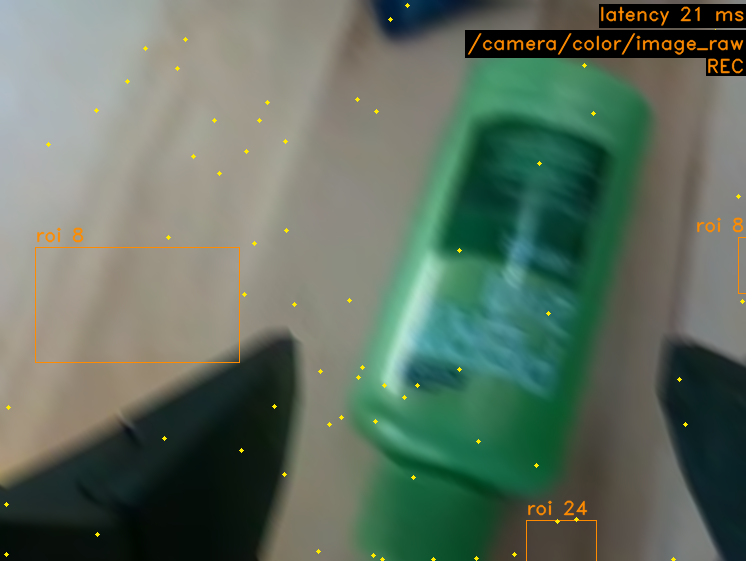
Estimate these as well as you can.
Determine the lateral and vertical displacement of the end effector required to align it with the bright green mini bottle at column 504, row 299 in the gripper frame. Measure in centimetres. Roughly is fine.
right by 0 cm, up by 1 cm

